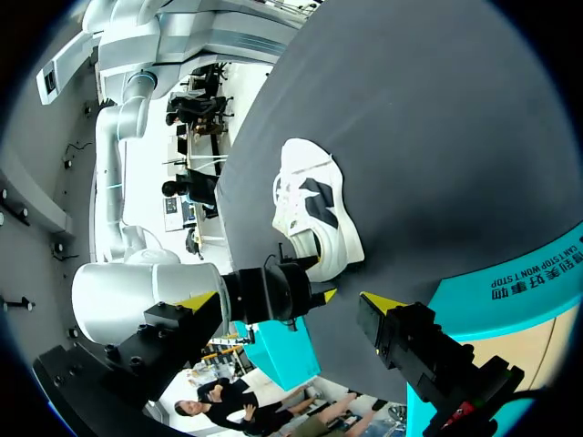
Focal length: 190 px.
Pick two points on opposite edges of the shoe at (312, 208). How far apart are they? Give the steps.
Actual size ≈ 12.7 cm
Edge pixels: (274, 219), (342, 200)
Apparent size = √((342 - 274)² + (219 - 200)²) = 71 px
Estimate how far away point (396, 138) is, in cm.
23.7
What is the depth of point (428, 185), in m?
0.211
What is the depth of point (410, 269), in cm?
25.0
